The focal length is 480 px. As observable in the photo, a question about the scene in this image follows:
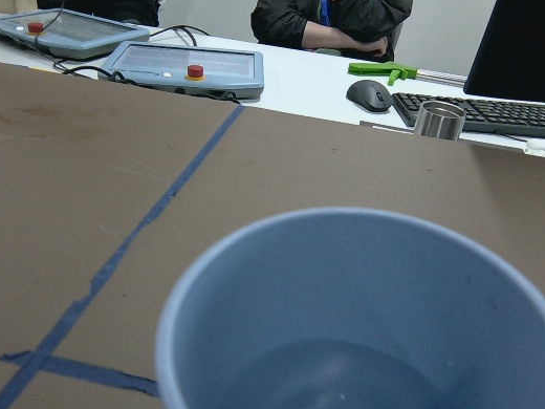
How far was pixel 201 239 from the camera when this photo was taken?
1.188 feet

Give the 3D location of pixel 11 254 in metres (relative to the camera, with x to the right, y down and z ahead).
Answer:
(-0.173, 0.033, 0.329)

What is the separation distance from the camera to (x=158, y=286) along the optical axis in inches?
12.42

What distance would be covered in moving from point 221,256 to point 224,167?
0.287 meters

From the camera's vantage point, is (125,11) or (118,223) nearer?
(118,223)

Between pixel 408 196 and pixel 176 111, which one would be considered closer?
pixel 408 196

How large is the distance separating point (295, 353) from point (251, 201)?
219mm

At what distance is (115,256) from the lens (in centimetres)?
33.8

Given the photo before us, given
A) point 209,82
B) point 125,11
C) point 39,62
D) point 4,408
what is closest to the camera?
point 4,408

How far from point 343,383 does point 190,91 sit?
0.735 metres

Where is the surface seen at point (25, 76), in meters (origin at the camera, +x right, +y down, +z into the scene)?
(-0.303, -0.158, 0.603)

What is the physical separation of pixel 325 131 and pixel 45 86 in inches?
13.28

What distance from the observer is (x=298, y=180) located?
0.449 metres

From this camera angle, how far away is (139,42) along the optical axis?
1.029 meters

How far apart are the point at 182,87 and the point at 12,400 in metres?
0.680

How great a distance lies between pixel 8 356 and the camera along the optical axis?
262 mm

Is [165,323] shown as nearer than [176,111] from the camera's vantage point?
Yes

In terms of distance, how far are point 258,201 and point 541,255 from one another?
0.768 feet

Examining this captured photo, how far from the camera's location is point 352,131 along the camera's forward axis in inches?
21.99

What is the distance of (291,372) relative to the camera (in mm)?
202

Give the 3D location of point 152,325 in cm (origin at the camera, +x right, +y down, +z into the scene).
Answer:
(-7.0, 7.1, 28.8)

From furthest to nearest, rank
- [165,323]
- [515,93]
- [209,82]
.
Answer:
[209,82], [515,93], [165,323]

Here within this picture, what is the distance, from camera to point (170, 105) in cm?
57.3
